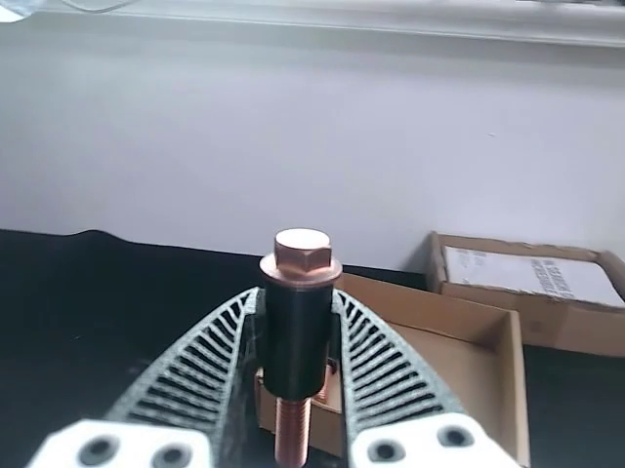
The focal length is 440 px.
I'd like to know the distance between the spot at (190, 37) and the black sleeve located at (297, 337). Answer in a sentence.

That's roughly 39.8 cm.

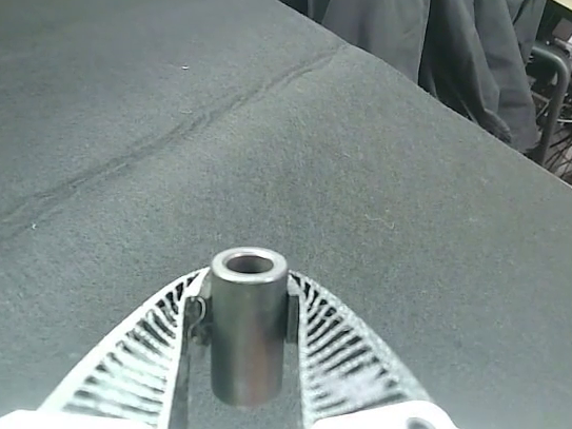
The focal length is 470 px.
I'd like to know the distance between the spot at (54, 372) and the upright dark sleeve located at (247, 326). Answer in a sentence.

That's roughly 12.8 cm.

